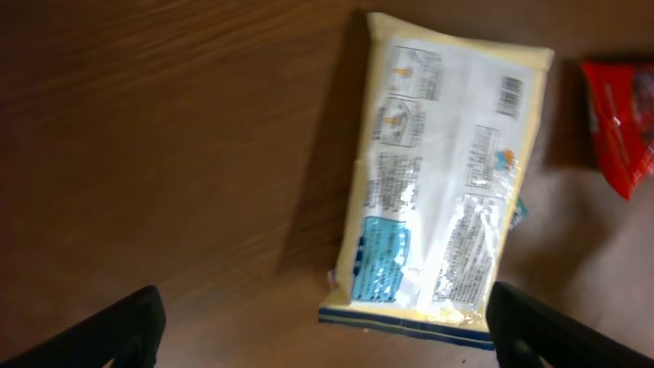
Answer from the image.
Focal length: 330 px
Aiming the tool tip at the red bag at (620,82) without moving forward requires 23 cm to the right and 3 cm up.
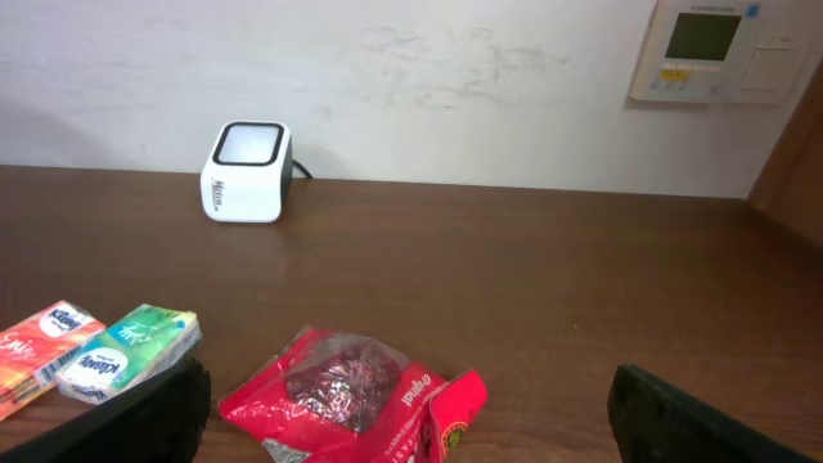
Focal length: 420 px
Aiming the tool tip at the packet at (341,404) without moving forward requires 4 cm to the left and 13 cm down.
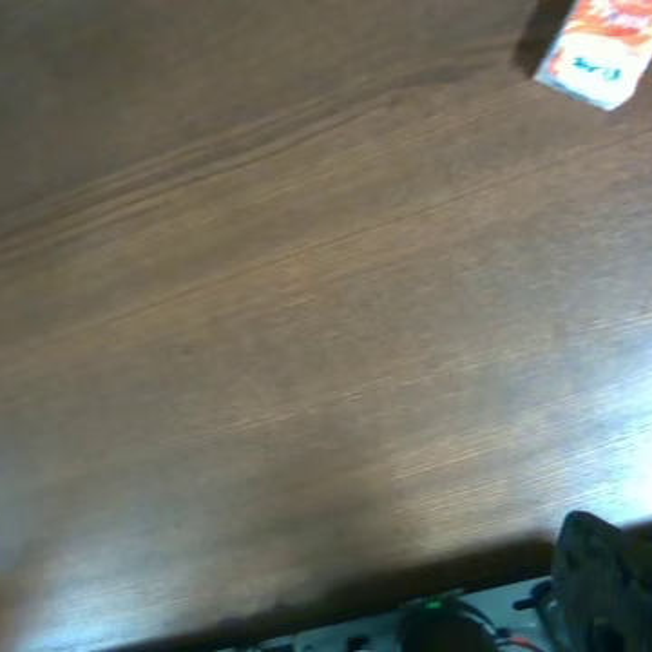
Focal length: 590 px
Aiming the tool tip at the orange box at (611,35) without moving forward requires 20 cm to the right and 8 cm up.
